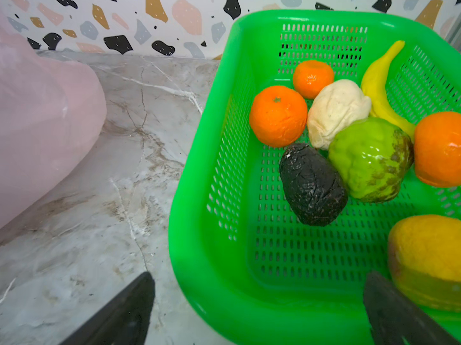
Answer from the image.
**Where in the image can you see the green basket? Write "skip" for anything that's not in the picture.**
column 191, row 236

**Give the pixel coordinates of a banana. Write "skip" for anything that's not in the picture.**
column 377, row 84

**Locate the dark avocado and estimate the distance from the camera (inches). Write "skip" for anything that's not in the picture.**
column 311, row 184, 7.1 inches

